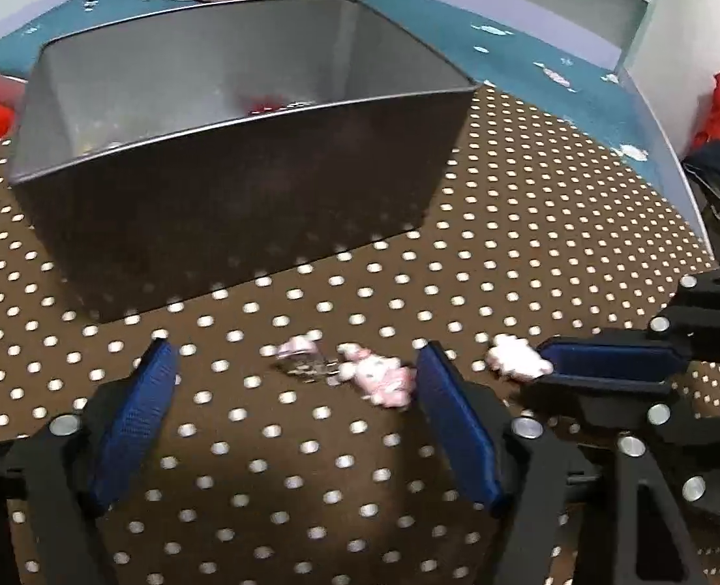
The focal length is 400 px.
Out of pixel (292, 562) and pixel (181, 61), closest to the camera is pixel (292, 562).
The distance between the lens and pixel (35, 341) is 10.7 centimeters.
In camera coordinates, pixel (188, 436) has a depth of 10.7 centimeters.
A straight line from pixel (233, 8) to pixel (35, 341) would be 15.4 centimeters long.
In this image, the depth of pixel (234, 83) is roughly 16.3 centimeters.
